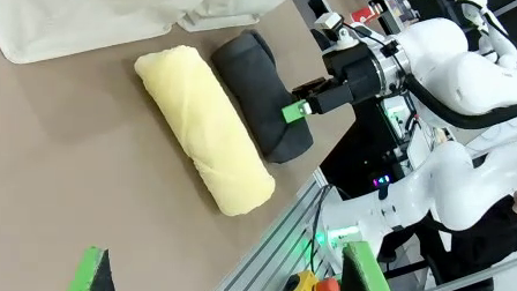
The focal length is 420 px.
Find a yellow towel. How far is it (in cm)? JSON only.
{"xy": [195, 106], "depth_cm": 48.2}
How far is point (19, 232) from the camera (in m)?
0.321
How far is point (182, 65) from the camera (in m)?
0.481
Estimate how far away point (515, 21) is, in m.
3.205
